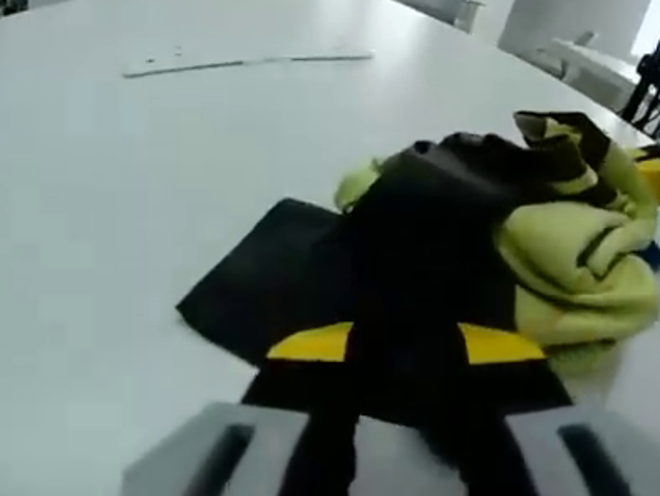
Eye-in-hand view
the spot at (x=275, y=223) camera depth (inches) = 6.7
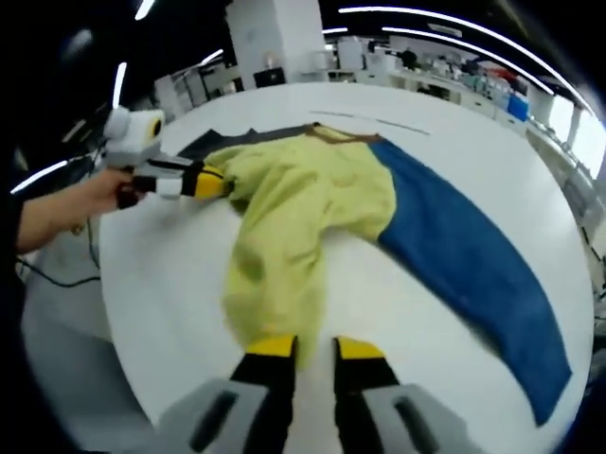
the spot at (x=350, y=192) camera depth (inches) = 7.5
